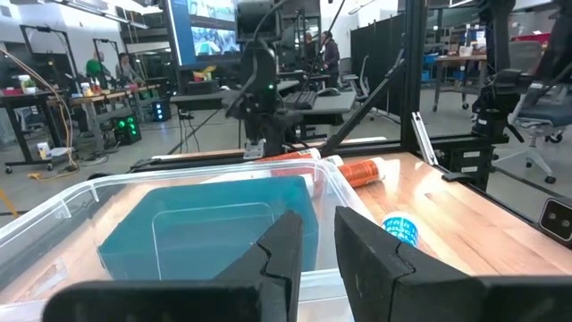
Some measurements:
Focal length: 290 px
What's the distance to the spot at (51,43) from the camera position, in meters? Just the number. 3.900
From the camera, how far is the spot at (440,255), in meters? Just the number. 0.386
How far into the scene is the spot at (26,159), counting from the camera, in meters? Just the number. 3.513
What's the z-distance of the spot at (440,197) from the camera, in meters? Just the number. 0.552
Compared with the spot at (450,13), is the spot at (449,208) closer to the camera? True or false? True.
